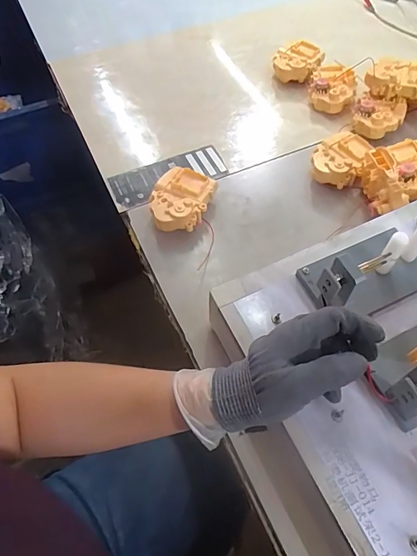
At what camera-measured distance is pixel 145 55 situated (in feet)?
2.569

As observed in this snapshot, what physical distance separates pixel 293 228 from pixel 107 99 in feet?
1.293

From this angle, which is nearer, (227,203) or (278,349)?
(278,349)

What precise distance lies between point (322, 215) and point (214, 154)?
7.34 inches

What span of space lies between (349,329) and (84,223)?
0.949 meters

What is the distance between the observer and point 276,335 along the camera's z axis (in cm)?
31.1

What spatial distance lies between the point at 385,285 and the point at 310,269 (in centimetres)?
7.2

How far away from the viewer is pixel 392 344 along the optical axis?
14.15 inches

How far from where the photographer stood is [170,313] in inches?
18.93

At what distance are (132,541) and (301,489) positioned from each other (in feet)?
0.741

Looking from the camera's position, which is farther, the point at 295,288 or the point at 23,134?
the point at 23,134

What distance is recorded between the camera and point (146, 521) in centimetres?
49.8

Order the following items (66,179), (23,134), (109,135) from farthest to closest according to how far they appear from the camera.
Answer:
1. (66,179)
2. (23,134)
3. (109,135)

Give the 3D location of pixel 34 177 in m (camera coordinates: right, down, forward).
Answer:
(-0.398, -0.232, 0.966)

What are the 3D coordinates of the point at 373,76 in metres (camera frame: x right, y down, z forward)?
(0.251, -0.305, 0.614)

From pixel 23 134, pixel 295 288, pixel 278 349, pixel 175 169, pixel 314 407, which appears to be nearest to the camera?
pixel 278 349

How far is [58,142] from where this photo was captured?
898 mm

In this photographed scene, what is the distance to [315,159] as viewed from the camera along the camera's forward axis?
55.6cm

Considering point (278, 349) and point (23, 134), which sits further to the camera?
point (23, 134)

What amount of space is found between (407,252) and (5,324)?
1.649 ft

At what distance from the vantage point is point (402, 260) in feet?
1.313

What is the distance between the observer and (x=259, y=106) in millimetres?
675

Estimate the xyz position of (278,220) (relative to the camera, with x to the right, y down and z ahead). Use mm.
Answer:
(95, -78, 553)
